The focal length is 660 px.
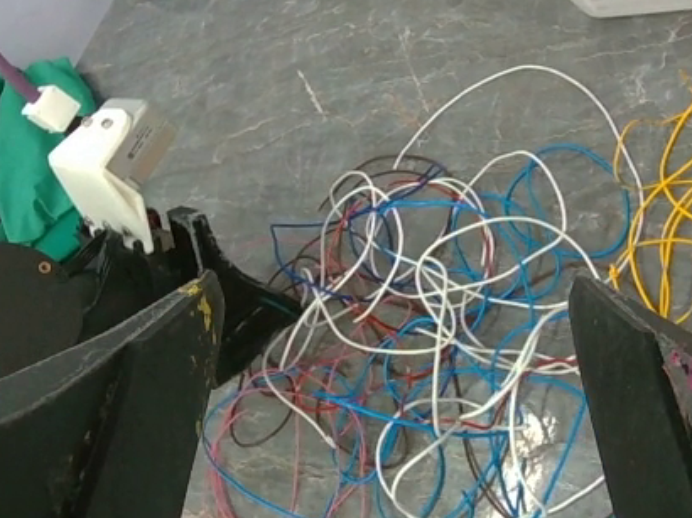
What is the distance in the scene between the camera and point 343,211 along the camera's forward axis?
17.98 inches

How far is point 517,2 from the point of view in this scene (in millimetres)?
437

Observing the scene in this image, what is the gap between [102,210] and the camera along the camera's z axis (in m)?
0.342

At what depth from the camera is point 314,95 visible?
0.516 m

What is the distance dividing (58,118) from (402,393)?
234mm

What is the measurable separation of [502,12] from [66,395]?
42.5 centimetres

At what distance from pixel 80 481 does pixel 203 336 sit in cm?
5.2

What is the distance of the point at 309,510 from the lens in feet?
1.284

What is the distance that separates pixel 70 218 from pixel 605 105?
0.438 metres

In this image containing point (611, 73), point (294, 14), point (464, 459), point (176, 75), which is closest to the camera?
point (464, 459)

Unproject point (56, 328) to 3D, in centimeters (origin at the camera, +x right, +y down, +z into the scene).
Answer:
(-10.8, 2.5, 25.9)

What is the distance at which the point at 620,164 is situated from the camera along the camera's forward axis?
1.171 feet

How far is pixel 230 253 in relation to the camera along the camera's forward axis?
503mm

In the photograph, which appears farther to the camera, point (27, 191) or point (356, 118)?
point (27, 191)

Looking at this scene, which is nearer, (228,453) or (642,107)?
(642,107)

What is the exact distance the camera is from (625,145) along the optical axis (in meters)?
0.359

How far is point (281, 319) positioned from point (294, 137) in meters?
0.161

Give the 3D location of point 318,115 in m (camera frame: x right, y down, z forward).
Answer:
(-0.021, -0.111, 0.506)

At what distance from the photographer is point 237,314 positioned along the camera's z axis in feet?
1.267

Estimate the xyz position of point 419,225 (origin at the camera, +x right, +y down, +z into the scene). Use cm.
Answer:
(4.7, -2.2, 41.7)

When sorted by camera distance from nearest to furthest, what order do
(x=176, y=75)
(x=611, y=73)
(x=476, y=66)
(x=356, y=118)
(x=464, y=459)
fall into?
(x=464, y=459) < (x=611, y=73) < (x=476, y=66) < (x=356, y=118) < (x=176, y=75)

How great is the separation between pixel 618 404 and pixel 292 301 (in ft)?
1.048

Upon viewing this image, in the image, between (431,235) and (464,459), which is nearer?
(464,459)
